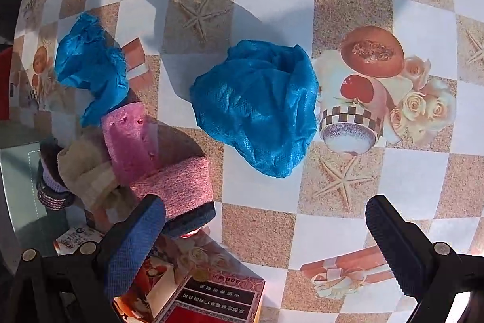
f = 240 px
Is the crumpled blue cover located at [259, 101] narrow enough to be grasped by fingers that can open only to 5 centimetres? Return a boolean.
false

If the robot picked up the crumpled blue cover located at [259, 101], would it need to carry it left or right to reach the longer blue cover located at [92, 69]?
left

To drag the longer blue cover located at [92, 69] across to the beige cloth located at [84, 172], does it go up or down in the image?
down

